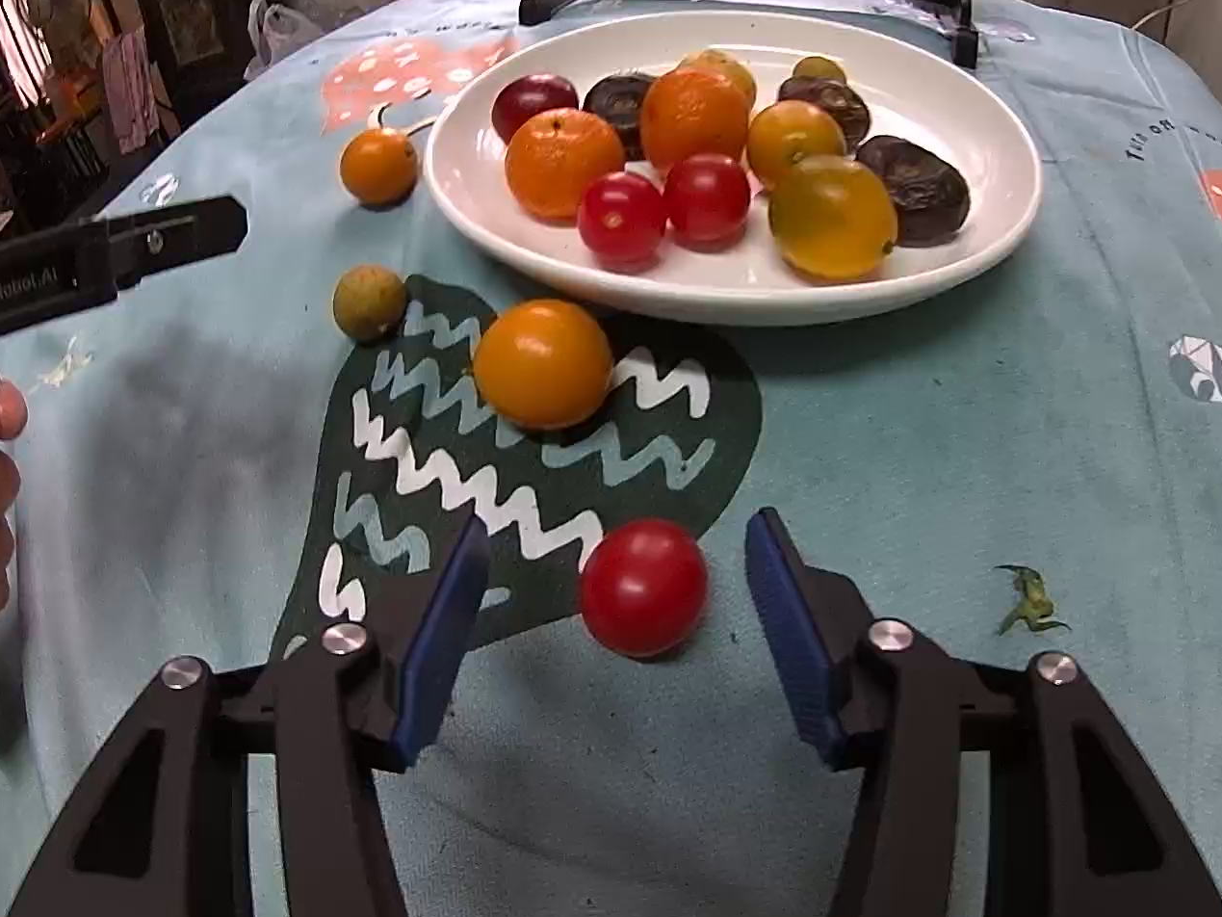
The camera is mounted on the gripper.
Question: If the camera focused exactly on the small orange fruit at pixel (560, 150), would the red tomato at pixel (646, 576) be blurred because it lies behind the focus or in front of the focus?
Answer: in front of the focus

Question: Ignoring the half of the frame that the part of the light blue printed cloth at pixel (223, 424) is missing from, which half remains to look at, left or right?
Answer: left

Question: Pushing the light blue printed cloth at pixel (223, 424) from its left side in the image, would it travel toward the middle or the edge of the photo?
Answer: the middle

